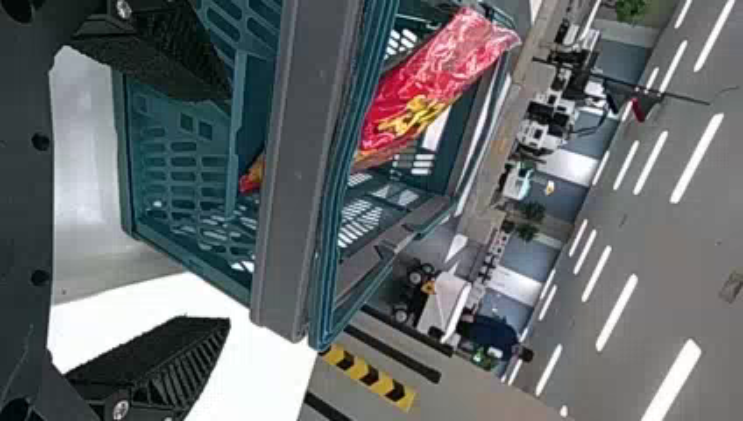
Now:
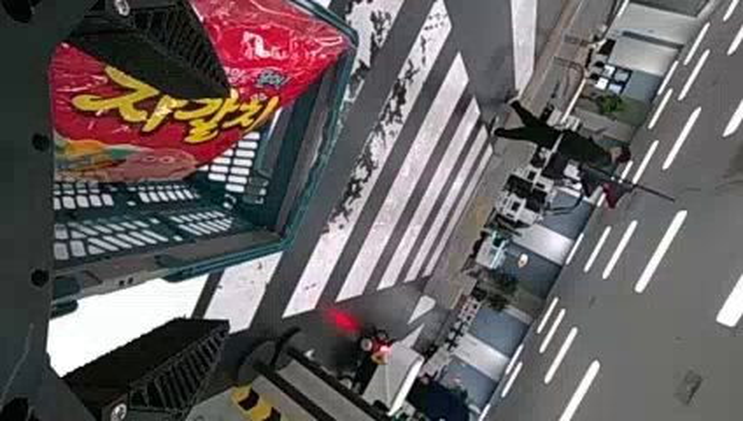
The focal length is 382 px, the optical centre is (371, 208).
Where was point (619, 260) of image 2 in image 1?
[651, 174]
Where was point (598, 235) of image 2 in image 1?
[625, 152]
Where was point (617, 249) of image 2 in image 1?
[648, 163]
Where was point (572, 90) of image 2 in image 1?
[587, 2]
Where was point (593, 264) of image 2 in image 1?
[622, 181]
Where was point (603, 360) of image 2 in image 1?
[640, 273]
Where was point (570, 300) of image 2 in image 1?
[600, 220]
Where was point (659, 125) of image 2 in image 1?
[687, 22]
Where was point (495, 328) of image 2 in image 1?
[525, 257]
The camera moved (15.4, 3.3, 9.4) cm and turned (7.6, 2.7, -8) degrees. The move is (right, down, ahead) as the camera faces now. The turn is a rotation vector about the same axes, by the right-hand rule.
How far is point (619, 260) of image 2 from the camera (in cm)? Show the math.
Match in image 1: (651, 174)
Lens distortion: small
With the camera's turn undone = (651, 174) rotated by (-7.6, -2.7, 8) degrees = (624, 262)
Shift in x = 624 − 619 = 5 px, too small to triangulate
Estimated depth ≈ 692.6 cm
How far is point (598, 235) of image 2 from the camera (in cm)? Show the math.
Match in image 1: (625, 152)
Lens distortion: small
With the camera's turn undone = (625, 152) rotated by (-7.6, -2.7, 8) degrees = (600, 237)
Shift in x = 600 − 598 = 2 px, too small to triangulate
Estimated depth ≈ 1021.2 cm
